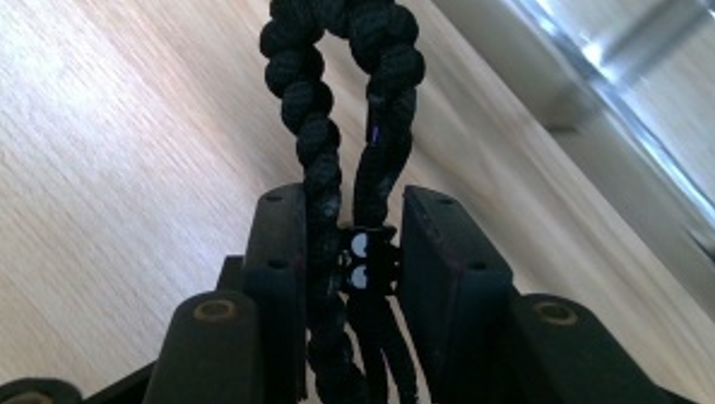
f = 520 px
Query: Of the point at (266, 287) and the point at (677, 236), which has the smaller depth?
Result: the point at (266, 287)
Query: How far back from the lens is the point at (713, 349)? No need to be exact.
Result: about 0.14 m
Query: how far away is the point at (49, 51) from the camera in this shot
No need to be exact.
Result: about 0.12 m
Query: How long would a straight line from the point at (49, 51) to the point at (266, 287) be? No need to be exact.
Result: about 0.09 m
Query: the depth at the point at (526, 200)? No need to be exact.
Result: about 0.13 m
